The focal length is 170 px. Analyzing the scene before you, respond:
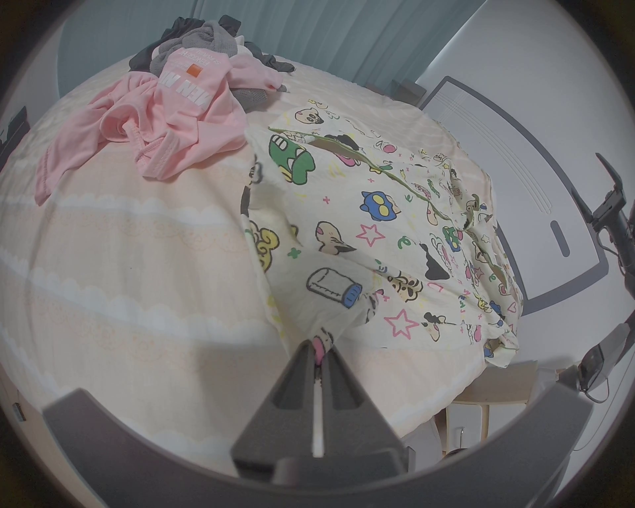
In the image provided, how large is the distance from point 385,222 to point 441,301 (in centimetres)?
10.8

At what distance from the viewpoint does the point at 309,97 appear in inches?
11.74

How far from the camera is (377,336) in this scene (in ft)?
0.389

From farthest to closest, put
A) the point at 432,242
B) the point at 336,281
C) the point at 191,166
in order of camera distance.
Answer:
the point at 432,242 > the point at 191,166 > the point at 336,281

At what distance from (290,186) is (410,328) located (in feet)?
0.526

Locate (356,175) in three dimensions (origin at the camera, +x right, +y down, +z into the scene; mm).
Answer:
(45, -90, 183)

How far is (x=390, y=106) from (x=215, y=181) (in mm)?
828

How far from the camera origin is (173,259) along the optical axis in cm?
9.1

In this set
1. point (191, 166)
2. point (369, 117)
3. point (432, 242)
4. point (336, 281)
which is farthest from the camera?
point (369, 117)

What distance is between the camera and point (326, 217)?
0.152 m

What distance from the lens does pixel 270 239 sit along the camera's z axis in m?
0.110

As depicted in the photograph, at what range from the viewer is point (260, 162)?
103 mm

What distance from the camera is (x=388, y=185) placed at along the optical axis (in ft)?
0.667

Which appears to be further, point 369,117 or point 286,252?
point 369,117

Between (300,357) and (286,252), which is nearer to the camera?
(300,357)

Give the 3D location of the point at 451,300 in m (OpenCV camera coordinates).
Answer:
(0.158, 0.054, 0.164)

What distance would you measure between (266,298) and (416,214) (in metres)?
0.218

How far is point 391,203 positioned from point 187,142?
8.81 inches

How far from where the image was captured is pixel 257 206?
114 mm

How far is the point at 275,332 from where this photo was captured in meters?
0.096

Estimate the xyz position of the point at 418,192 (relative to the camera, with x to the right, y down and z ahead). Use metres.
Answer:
(0.160, -0.095, 0.234)

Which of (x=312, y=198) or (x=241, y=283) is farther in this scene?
(x=312, y=198)
